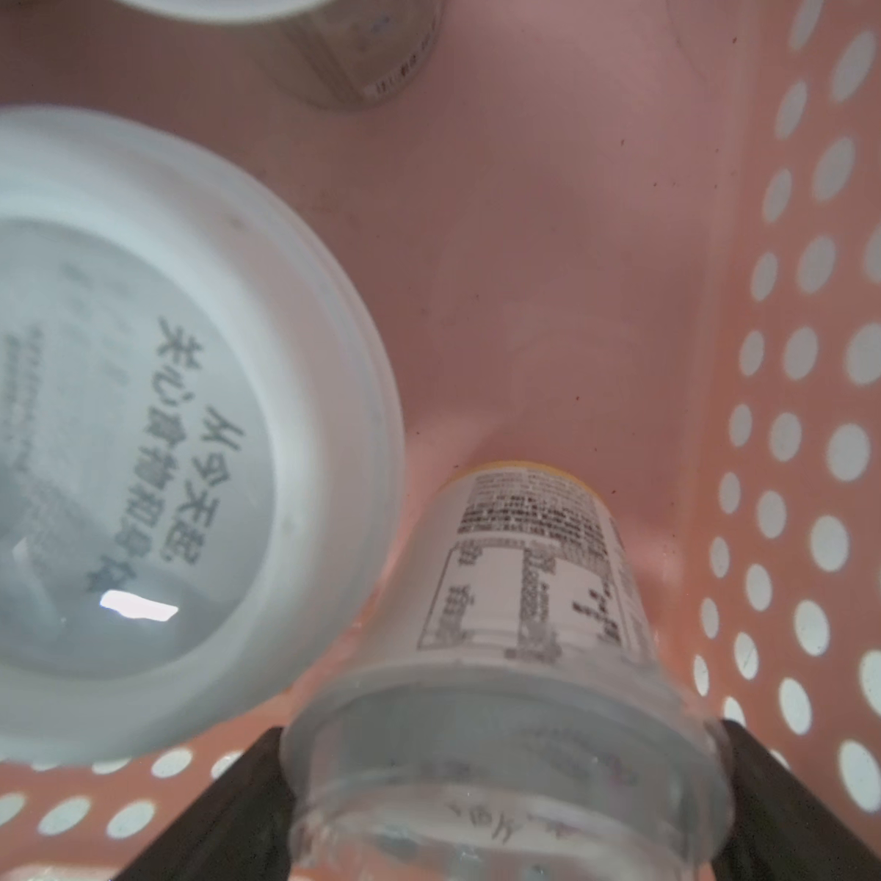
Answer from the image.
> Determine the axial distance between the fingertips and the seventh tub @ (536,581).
approx. 0.007 m
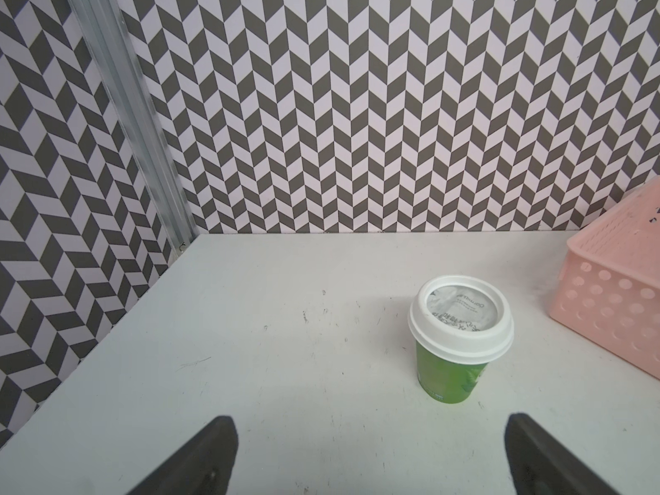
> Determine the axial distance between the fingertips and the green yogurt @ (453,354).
approx. 0.073 m
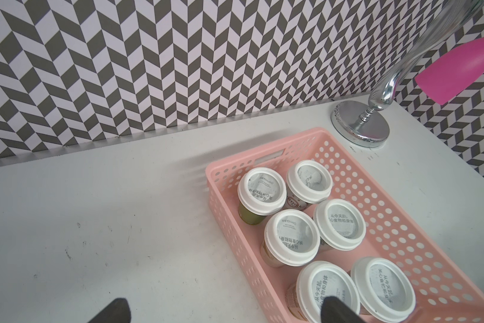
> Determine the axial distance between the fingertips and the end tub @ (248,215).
approx. 0.200 m
